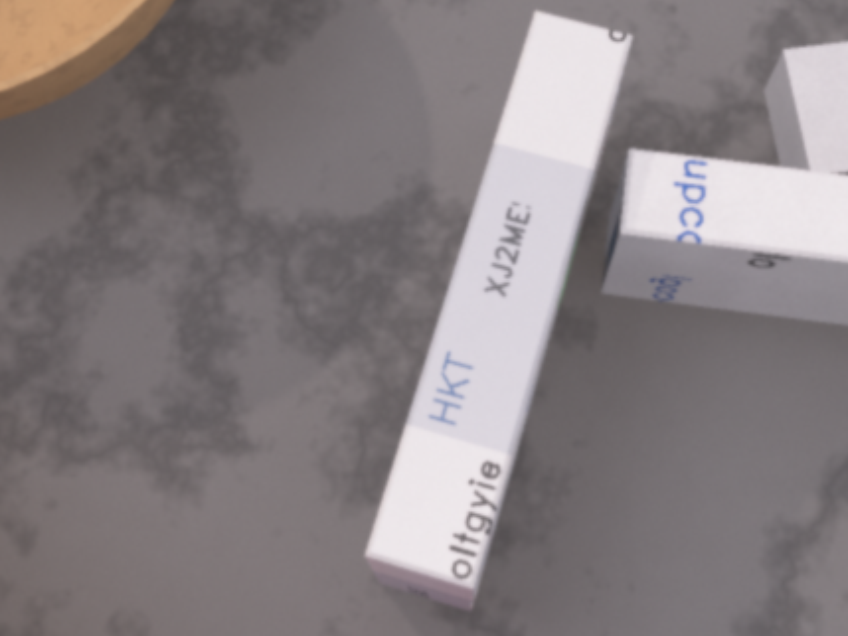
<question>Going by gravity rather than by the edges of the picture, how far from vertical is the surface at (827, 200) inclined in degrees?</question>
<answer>90 degrees</answer>
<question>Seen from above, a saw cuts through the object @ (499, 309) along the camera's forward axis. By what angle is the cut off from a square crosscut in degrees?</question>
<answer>73 degrees</answer>
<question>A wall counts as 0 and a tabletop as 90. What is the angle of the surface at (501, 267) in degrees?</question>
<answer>90 degrees</answer>
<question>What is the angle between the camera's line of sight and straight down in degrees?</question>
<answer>16 degrees</answer>
